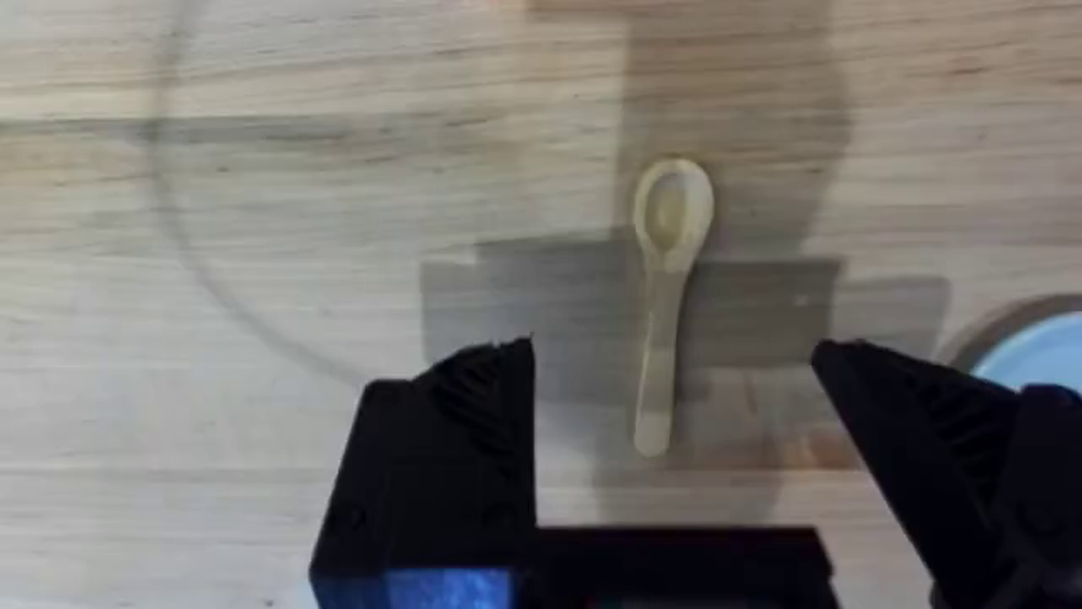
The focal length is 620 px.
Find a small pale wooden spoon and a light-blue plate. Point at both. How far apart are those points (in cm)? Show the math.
Small pale wooden spoon: at (673, 193), depth: about 20.1 cm
Light-blue plate: at (1038, 356), depth: about 21.2 cm
Gap across the image: about 13.9 cm
Depth gap = 21.2 - 20.1 = 1.1 cm
Total distance = sqrt(gap across the image^2 + depth gap^2) = sqrt(13.9^2 + 1.1^2) = 13.9 cm
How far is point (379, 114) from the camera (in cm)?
19.5
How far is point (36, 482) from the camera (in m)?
0.26
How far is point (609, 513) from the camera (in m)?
0.25
